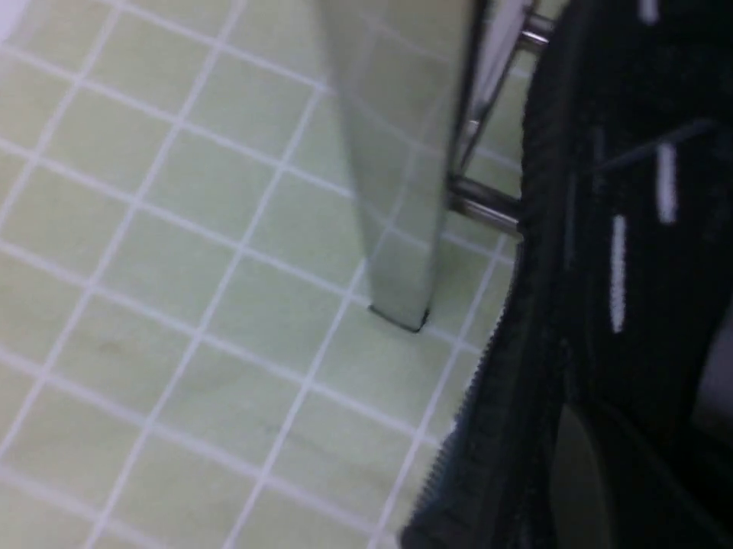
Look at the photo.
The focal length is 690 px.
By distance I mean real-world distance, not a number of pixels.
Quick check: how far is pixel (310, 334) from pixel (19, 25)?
Straight-line distance, pixel (310, 334) to pixel (19, 25): 19.3 cm.
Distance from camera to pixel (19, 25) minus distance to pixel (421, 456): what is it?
Compared with pixel (421, 456), pixel (19, 25) is farther from the lens by 4.2 cm.
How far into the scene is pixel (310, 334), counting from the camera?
Measured from the camera, pixel (310, 334) is 27.5 cm away.
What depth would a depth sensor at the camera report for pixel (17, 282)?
The camera sees pixel (17, 282) at a depth of 27.9 cm.
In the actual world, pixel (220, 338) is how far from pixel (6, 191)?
The straight-line distance between pixel (220, 338) and pixel (6, 191) is 11.2 cm.
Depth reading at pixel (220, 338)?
Pixel (220, 338) sits 27.4 cm from the camera.
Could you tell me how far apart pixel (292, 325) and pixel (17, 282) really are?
The distance from pixel (292, 325) to pixel (17, 282) is 11.4 cm.
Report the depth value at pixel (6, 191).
The scene depth at pixel (6, 191) is 28.8 cm.
